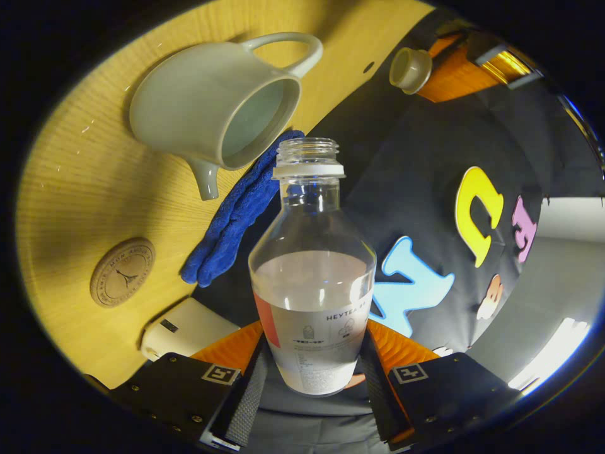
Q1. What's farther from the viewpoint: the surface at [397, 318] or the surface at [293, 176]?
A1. the surface at [397, 318]

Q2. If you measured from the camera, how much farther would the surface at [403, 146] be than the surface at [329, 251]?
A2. approximately 36.9cm

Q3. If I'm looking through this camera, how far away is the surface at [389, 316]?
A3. approximately 45.9cm

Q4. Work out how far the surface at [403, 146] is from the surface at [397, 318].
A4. approximately 54.3cm

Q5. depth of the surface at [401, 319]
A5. approximately 46.6cm

